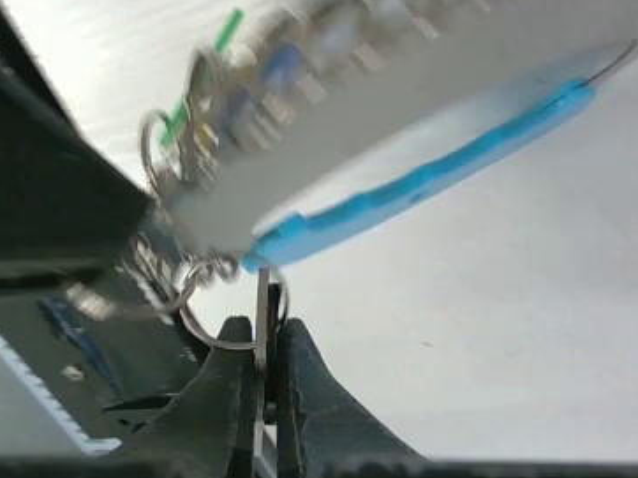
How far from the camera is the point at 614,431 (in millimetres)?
309

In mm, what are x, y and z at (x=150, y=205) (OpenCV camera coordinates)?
(-26, -5, 106)

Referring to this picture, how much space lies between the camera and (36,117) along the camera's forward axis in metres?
0.096

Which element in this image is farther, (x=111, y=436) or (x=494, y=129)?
(x=111, y=436)

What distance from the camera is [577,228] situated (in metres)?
0.247

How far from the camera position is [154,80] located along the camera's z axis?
0.249 metres

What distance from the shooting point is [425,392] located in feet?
1.057

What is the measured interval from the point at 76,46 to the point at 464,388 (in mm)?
217

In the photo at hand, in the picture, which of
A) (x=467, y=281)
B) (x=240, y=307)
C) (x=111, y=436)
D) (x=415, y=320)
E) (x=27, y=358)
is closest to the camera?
(x=467, y=281)

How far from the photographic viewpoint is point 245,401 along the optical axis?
0.320ft

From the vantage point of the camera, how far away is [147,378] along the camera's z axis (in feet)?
1.193

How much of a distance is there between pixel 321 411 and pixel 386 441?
0.012 m

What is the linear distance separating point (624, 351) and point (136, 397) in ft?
0.811

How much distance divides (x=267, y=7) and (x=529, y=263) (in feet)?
0.436

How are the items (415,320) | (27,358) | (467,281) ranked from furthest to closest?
(27,358) > (415,320) > (467,281)

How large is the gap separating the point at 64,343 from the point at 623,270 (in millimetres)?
269

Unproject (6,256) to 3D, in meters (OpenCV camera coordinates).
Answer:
(-0.040, 0.002, 0.086)

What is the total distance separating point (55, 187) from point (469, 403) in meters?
0.262

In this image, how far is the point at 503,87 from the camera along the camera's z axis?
0.717 feet

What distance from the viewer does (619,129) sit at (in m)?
0.221

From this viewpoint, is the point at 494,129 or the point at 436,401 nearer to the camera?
the point at 494,129

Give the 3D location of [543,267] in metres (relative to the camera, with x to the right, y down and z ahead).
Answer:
(0.084, 0.011, 0.261)

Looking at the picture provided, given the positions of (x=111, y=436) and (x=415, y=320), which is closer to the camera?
(x=415, y=320)
